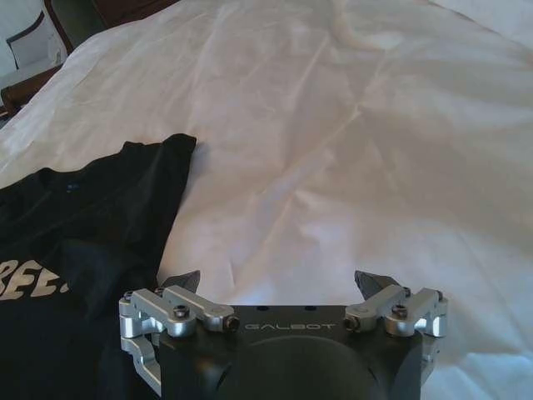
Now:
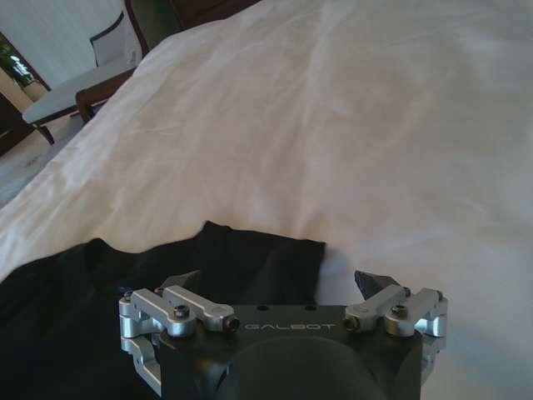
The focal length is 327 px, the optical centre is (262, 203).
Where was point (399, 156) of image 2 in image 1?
[243, 92]
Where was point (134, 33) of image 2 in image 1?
[57, 34]
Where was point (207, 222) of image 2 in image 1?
[126, 142]
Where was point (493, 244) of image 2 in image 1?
[274, 122]
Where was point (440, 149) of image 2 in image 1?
[264, 86]
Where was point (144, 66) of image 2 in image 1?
[72, 60]
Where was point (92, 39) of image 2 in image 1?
[9, 40]
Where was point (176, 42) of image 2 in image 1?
[101, 38]
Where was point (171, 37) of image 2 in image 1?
[96, 35]
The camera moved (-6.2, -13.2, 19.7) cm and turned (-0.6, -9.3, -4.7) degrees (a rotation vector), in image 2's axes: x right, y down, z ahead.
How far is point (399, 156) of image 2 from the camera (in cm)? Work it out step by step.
Match in image 1: (243, 92)
Lens distortion: small
With the camera's turn undone = (243, 92) rotated by (0.6, 9.3, 4.7) degrees = (306, 88)
Disparity in x = 306 - 399 = -93 px
Pixels from centre = 306 - 262 = 44 px
Depth = (focal length × move right - pixels from centre × move ahead) / disparity = (327 × (-6.2) - 44 × 19.7) / (-93) = (-2027.4 - 866.8) / (-93) = -2894.2 / (-93) = 31.1 cm
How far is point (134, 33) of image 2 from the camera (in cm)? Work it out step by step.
Match in image 1: (57, 34)
Lens distortion: small
With the camera's turn undone = (57, 34) rotated by (0.6, 9.3, 4.7) degrees = (137, 30)
Disparity in x = 137 - 134 = 3 px, too small to triangulate
Depth ≈ 245.8 cm
